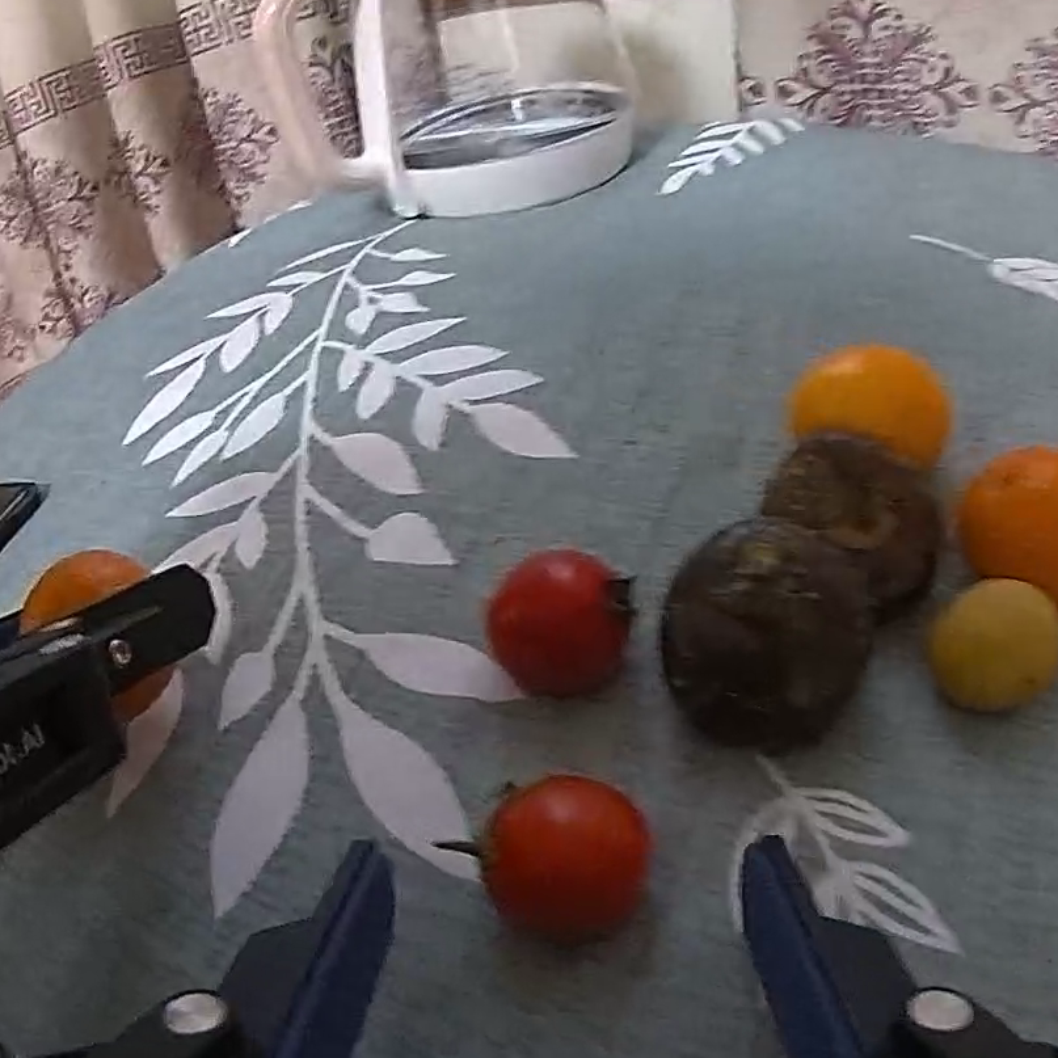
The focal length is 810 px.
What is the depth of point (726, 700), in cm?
14.4
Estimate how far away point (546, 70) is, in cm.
35.1
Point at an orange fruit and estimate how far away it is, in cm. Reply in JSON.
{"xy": [884, 396], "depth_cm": 17.5}
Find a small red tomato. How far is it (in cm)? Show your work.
Location: (563, 608)
Edges: (559, 549), (559, 695)
Size in the image = 695 − 549 = 146 px
True size ≈ 2.9 cm
Depth = focal length × true size ÷ size in the image = 810 × 2.9 ÷ 146 = 16.1 cm
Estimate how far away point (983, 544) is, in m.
0.154
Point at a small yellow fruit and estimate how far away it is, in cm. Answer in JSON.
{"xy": [1000, 644], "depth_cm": 13.7}
